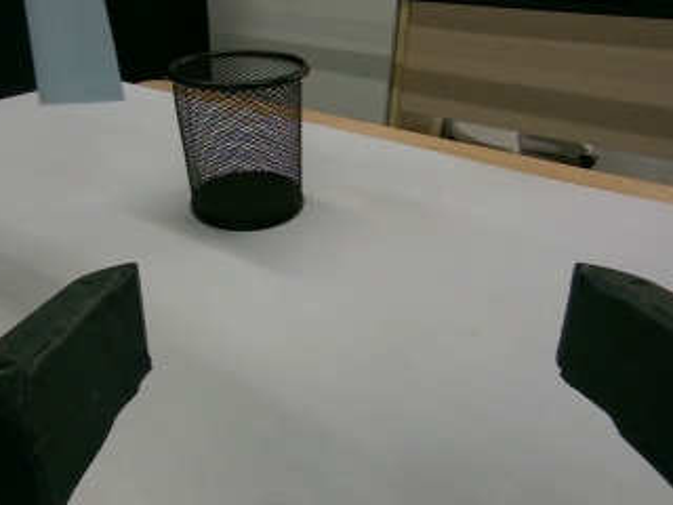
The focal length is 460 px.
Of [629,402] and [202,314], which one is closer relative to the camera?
[629,402]

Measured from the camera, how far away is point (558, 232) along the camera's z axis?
322 mm

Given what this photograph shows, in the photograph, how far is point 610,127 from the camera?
4.187ft

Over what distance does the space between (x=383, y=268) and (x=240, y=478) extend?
149 millimetres

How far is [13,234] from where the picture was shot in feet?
0.94

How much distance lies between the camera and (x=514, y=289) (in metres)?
0.27

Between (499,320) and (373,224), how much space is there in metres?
0.11

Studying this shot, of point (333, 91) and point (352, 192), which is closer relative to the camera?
point (352, 192)

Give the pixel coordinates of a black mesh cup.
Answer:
[238, 137]

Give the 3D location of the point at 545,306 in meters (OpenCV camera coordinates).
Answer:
(0.113, 0.029, 0.255)

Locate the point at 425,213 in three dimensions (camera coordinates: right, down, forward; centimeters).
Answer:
(6.4, -2.8, 33.6)

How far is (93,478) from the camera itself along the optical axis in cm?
16.1

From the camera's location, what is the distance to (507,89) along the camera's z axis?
135.4 cm

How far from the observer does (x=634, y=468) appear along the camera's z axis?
0.584 ft

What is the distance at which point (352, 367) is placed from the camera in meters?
0.21

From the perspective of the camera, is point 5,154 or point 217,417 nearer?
point 217,417

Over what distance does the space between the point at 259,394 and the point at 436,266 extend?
5.45 inches

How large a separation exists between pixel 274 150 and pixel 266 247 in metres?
0.06
